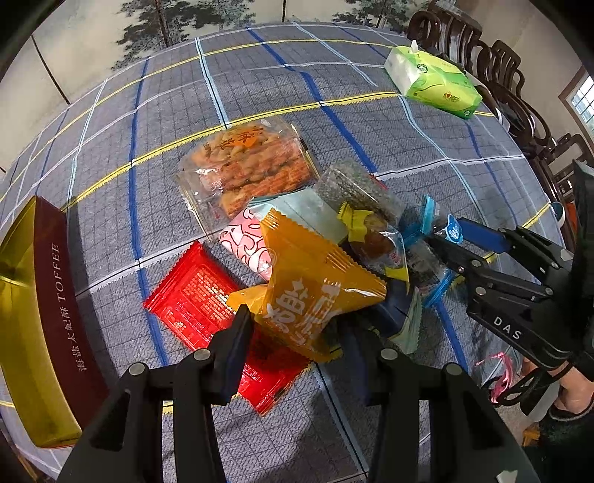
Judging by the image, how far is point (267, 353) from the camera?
13.0 cm

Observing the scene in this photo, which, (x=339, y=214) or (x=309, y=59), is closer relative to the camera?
(x=339, y=214)

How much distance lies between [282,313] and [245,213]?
7.3cm

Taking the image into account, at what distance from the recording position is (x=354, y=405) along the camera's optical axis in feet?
0.435

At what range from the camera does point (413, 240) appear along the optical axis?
157 millimetres

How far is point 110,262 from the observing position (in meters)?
0.147

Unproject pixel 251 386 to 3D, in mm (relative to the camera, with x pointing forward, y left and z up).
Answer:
(124, 28, -85)

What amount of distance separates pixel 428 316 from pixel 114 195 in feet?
0.977

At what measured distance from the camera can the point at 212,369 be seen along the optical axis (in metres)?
0.071

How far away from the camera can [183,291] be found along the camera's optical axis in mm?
136

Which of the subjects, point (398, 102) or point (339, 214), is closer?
point (339, 214)

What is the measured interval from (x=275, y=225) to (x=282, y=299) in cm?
3.2

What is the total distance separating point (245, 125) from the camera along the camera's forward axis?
0.564 feet

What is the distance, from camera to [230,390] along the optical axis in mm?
68

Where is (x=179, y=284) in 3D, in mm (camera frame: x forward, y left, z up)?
(138, 78, -22)

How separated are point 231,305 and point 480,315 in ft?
0.491

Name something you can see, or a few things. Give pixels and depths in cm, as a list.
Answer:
- flat red packet (193, 297): 13.5 cm
- pink packet (245, 242): 13.7 cm
- orange packet (312, 294): 9.5 cm
- checked tablecloth (260, 82): 21.6 cm

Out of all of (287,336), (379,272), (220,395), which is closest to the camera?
(220,395)
